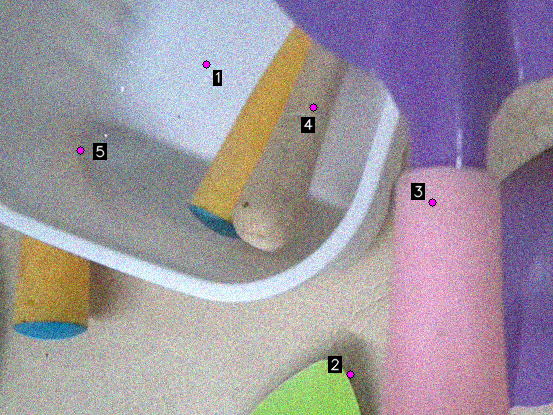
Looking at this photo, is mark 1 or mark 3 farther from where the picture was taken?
mark 1
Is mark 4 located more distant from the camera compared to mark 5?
Nope
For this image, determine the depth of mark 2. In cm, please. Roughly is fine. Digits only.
22
